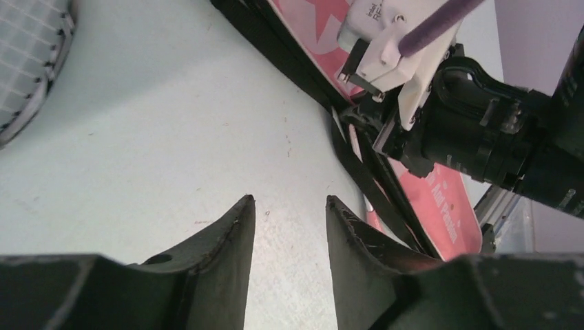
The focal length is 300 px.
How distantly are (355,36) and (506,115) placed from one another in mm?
103

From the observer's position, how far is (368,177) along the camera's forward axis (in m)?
0.33

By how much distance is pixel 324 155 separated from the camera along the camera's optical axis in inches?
11.86

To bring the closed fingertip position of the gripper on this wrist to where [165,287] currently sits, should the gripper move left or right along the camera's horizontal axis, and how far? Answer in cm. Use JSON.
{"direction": "left", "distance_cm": 1.9}

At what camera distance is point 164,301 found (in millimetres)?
48

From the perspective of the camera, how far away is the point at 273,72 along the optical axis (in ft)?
0.85

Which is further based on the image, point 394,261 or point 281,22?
point 281,22

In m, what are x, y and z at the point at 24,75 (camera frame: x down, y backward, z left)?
(-0.050, -0.162, 0.149)

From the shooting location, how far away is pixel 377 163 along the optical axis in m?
0.32

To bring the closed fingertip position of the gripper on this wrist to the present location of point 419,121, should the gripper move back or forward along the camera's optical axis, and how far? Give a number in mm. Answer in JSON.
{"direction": "forward", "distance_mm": 39}

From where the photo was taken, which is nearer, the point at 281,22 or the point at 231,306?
the point at 231,306

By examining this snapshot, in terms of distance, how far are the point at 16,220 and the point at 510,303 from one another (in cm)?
23.0

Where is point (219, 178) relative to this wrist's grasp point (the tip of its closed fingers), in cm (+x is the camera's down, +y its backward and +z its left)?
(-0.8, -8.9, 5.8)

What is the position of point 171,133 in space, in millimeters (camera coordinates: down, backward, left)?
(-24, -214, 88)

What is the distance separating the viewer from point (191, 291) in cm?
5.1

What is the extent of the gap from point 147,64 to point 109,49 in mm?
23

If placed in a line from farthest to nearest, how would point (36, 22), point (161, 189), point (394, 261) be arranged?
point (161, 189), point (36, 22), point (394, 261)

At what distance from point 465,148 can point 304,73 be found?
147 mm

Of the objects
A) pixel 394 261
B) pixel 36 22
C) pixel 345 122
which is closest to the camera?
pixel 394 261

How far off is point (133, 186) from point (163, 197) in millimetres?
22

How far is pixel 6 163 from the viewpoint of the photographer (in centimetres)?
16.5

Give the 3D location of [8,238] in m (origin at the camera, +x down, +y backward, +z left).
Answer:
(0.042, -0.168, 0.163)

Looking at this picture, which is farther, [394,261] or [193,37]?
[193,37]

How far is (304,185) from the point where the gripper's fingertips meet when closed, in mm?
141

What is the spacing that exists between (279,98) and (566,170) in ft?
0.66

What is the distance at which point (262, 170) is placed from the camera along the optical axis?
0.856 feet

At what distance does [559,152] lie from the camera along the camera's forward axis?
15.5 cm
